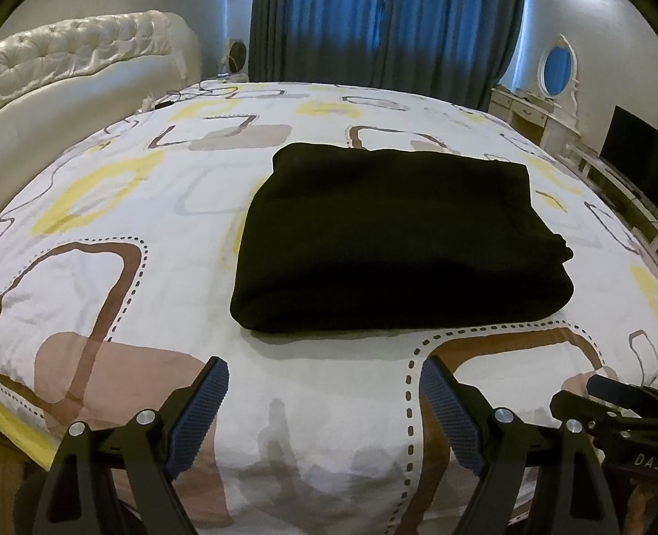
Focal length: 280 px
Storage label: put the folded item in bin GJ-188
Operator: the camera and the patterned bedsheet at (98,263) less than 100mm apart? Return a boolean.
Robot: False
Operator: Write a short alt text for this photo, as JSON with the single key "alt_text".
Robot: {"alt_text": "A folded dark cloth lying on a bed with a patterned sheet, with gripper jaws in the foreground"}
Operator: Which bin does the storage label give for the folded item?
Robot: GJ-188
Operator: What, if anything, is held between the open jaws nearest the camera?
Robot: Nothing
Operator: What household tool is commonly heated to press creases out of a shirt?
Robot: An iron
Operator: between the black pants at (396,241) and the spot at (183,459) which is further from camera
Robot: The black pants at (396,241)
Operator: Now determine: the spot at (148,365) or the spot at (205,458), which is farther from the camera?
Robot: The spot at (148,365)
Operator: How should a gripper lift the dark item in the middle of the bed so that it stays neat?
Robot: Grip all its layers together, keeping it level
